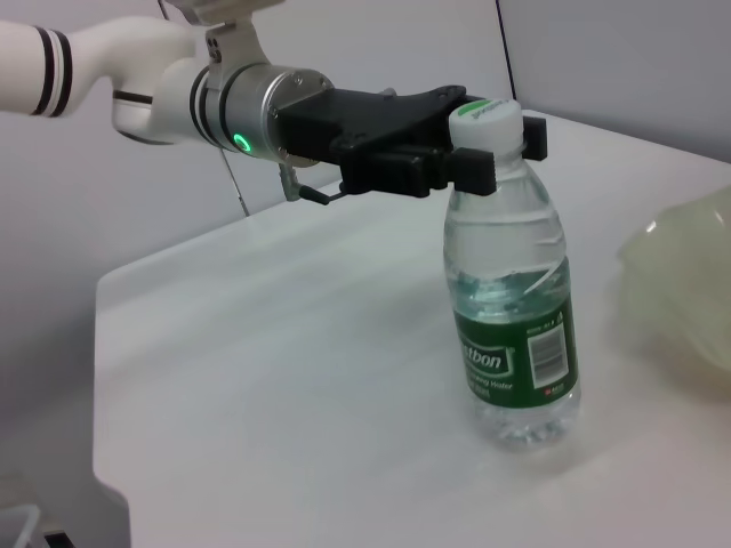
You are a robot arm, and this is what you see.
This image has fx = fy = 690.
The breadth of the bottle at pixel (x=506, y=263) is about 6.1 centimeters.
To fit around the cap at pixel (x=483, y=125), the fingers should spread 3.3 centimeters.
